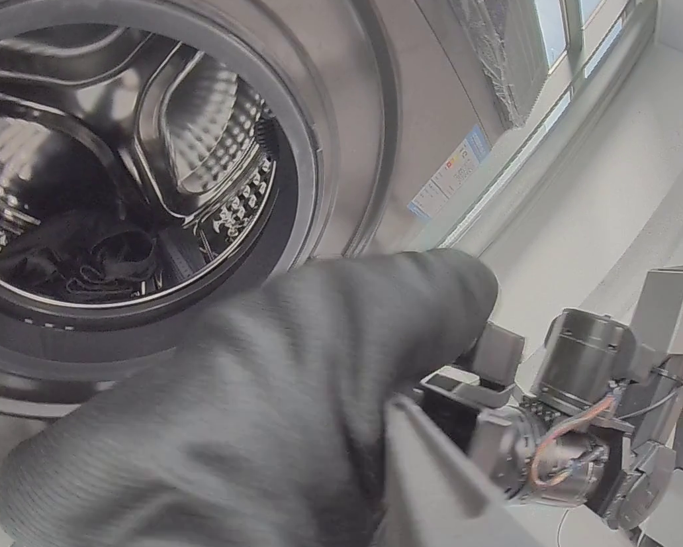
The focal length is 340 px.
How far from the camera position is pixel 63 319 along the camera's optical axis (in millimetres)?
287

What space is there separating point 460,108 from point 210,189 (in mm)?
428

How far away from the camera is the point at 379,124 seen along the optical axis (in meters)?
0.252

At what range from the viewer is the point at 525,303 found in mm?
2145

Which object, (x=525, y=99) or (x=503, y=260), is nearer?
(x=525, y=99)

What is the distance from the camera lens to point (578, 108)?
176.2 cm

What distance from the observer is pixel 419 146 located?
11.39 inches

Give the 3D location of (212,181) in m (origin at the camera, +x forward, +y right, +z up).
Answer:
(0.542, -0.219, 0.152)

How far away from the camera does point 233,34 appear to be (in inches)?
5.83

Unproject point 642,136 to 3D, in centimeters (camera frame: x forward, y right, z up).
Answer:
(170.9, 202.5, 81.9)

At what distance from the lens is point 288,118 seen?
0.203m

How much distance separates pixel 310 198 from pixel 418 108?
115 millimetres

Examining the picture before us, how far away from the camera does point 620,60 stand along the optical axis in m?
1.564

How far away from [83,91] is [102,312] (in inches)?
10.54

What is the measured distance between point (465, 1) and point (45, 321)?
0.460 m

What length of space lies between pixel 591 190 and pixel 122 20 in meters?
2.541

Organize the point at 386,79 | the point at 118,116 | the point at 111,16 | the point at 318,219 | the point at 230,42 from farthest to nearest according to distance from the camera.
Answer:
the point at 118,116, the point at 318,219, the point at 386,79, the point at 230,42, the point at 111,16

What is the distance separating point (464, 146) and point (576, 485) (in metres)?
0.306

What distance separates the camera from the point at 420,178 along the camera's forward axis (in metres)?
0.323

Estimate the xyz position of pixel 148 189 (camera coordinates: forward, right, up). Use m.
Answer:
(0.475, -0.300, 0.123)

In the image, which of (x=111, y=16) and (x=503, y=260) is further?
(x=503, y=260)

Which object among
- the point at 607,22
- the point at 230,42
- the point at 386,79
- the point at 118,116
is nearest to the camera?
the point at 230,42
